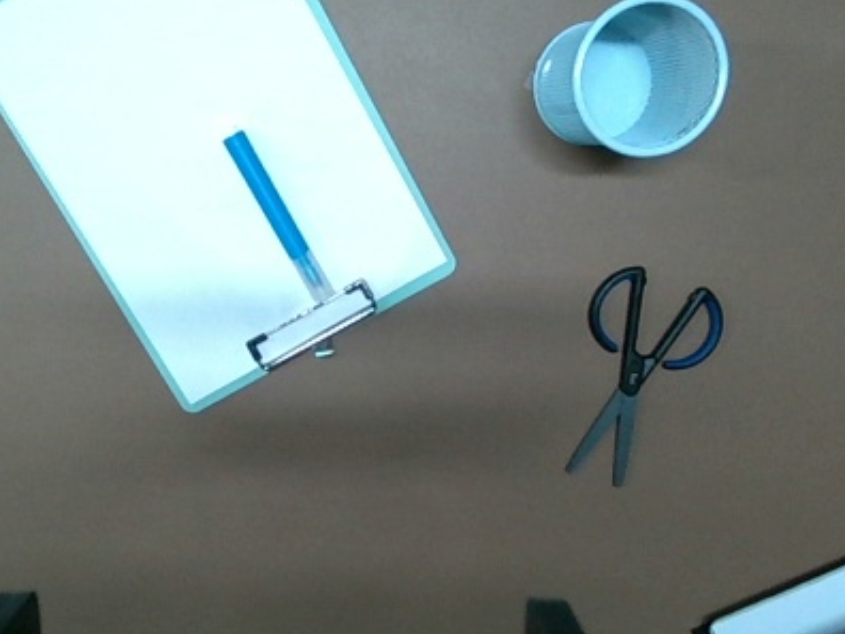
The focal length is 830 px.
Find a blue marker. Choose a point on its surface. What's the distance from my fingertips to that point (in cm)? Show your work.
Where the fingertips would meet: pixel (290, 620), depth ≈ 16.4 cm
Blue marker: pixel (237, 144), depth ≈ 54.6 cm
Ahead = object depth - fingertip depth = 54.6 - 16.4 = 38.2 cm
Right of the fingertips ≈ -6.0 cm
Down from the fingertips ≈ -17.6 cm
Distance = √(ahead² + right² + down²) = √(38.2² + (-6.0)² + (-17.6)²) = 42.5 cm
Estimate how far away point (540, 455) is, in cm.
61.1
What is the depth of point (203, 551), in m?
0.618
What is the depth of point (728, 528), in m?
0.626
